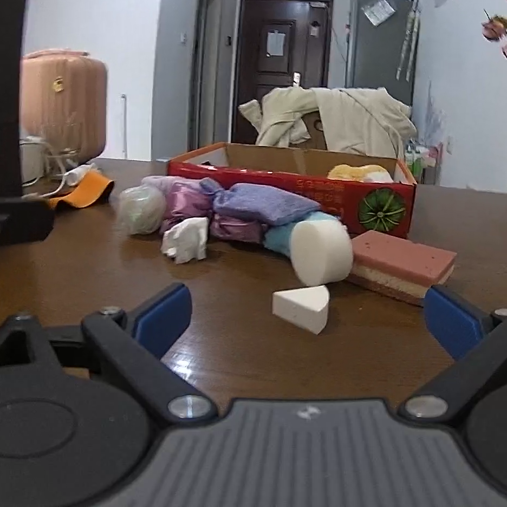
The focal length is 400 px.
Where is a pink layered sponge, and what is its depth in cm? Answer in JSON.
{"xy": [391, 266], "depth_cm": 34.3}
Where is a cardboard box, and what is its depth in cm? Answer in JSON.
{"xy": [364, 207], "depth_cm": 49.5}
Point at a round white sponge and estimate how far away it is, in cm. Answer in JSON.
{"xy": [322, 253], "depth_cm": 33.9}
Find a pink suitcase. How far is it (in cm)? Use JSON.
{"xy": [63, 85], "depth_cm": 65.9}
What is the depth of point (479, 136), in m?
1.556
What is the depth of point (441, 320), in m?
0.116
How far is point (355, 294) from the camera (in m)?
0.353
